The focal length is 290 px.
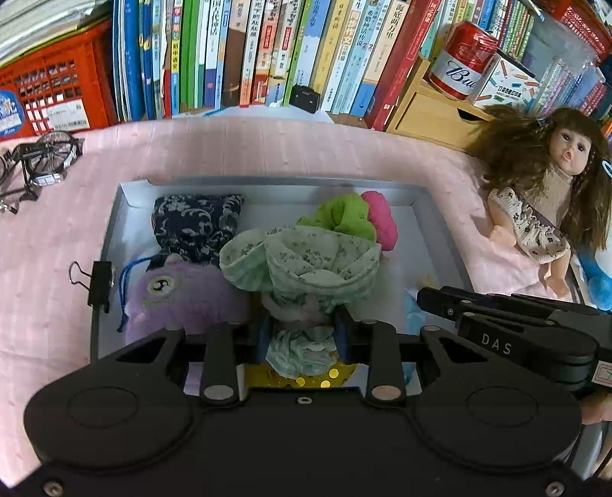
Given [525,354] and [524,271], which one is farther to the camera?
[524,271]

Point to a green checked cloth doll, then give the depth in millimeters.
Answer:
(306, 260), 135 millimeters

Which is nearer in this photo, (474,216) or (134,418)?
(134,418)

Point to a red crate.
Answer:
(50, 96)

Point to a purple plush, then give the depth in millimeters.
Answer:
(180,294), 133 millimeters

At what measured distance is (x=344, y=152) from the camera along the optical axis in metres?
0.33

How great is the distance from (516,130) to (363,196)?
0.31 metres

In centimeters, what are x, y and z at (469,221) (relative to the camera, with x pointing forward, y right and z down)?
(32.1, 21.0, -2.5)

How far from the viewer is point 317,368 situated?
0.440 ft

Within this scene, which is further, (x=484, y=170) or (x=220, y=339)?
(x=484, y=170)

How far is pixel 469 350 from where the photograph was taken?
0.07 metres

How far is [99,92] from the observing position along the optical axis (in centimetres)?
22.3

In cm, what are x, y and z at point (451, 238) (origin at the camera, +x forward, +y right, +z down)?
(25.0, 14.1, -0.3)

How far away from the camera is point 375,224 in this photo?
0.20 meters

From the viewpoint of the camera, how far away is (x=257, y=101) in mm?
351

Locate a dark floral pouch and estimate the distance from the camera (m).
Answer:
(195, 226), 0.189 m

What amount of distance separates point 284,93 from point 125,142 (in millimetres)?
213

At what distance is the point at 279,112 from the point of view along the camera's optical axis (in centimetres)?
35.7

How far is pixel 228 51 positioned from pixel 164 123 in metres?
0.11

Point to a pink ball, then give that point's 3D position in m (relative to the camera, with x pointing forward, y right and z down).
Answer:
(383, 222), at (0.206, 0.058, -0.014)

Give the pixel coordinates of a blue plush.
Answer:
(597, 283)

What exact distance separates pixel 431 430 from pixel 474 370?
0.084 ft

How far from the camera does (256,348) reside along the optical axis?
0.302 ft
